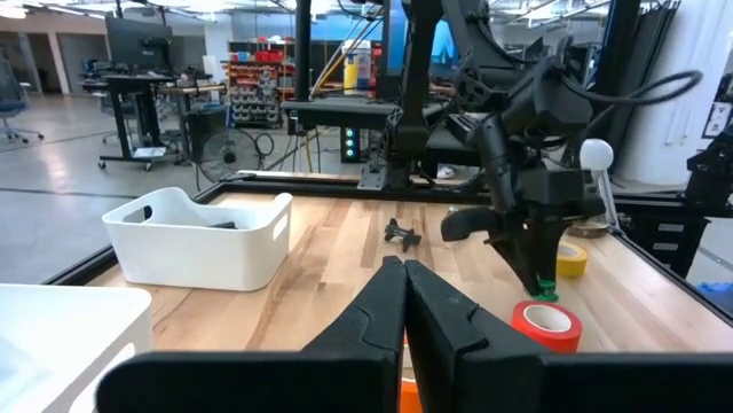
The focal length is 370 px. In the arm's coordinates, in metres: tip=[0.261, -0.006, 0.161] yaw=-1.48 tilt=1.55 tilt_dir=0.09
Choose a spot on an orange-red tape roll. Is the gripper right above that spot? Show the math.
Orange-red tape roll: at (543, 320)
Going straight down, the gripper lands: below the picture
Gap right in the picture: about 0.176 m
Gap up in the picture: about 0.229 m
Picture right, in the arm's axes = (cos(yaw), sin(yaw)) = (cos(-1.48), sin(-1.48)) = (0.091, -0.996)
Picture up, in the arm's axes = (-sin(yaw), cos(yaw)) = (0.996, 0.091)
Move = gap right * picture right + gap up * picture up = 0.176 * (0.091, -0.996) + 0.229 * (0.996, 0.091) = (0.244, -0.154) m
Goal = tip + move = (0.261, -0.006) + (0.244, -0.154) = (0.505, -0.160) m
Length of the move = sqrt(0.244^2 + (-0.154)^2) = 0.289 m
Lined up (within 0.02 m)? 0.289 >= 0.02, so no
